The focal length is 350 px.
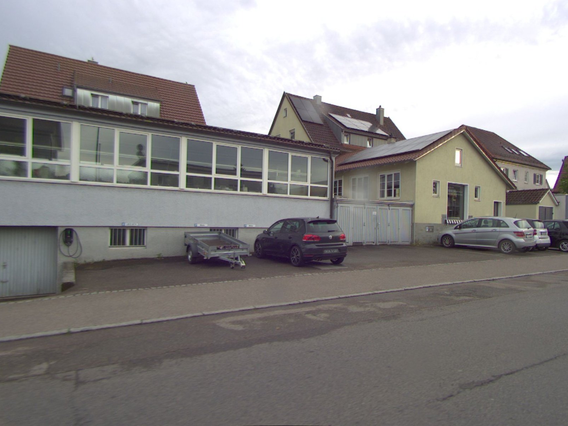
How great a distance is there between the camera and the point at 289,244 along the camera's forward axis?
11.0 meters

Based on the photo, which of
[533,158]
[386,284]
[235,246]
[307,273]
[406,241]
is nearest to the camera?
[386,284]

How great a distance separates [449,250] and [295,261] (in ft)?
26.9

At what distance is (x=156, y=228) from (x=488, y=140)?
3993cm

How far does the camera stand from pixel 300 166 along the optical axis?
59.8 feet

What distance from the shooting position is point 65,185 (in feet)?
36.1

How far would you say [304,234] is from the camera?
409 inches

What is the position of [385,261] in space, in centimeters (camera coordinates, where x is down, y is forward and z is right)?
(154, 1154, 336)

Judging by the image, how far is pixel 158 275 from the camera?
28.6 ft

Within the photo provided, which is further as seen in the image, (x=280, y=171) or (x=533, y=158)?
(x=533, y=158)

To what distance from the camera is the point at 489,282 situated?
895 cm

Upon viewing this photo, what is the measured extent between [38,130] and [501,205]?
2564cm

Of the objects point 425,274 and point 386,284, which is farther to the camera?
point 425,274

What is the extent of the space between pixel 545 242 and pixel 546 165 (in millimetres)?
30407

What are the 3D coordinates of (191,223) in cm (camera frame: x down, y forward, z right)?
(37, 1300, -345)

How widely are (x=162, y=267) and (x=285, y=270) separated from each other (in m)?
3.58

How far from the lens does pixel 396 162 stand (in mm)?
19584

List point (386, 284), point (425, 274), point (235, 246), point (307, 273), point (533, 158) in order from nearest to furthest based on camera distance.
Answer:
point (386, 284)
point (307, 273)
point (425, 274)
point (235, 246)
point (533, 158)

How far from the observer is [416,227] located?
18766 millimetres

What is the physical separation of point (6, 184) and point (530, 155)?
164 feet

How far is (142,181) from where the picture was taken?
40.4 ft

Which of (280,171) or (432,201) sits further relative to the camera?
(432,201)

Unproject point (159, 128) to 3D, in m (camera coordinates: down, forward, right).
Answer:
(-2.87, 12.42, -4.42)
